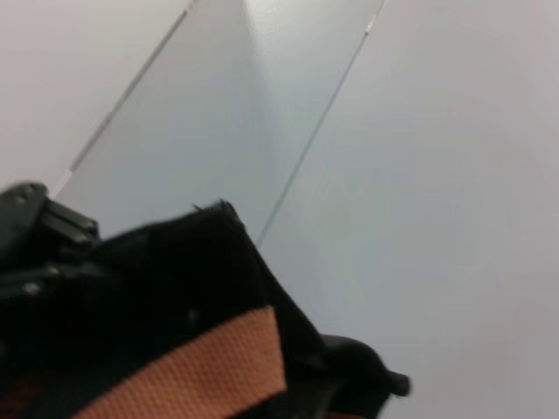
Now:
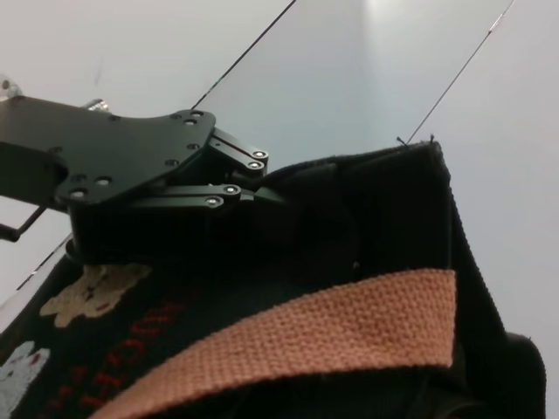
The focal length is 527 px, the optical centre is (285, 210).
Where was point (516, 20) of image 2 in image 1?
[392, 19]
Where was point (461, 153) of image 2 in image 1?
[359, 151]
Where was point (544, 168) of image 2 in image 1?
[433, 155]
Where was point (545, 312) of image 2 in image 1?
[450, 290]
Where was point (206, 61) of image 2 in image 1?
[102, 91]
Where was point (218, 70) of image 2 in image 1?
[116, 98]
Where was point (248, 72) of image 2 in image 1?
[147, 96]
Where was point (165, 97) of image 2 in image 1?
[64, 133]
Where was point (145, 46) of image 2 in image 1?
[34, 85]
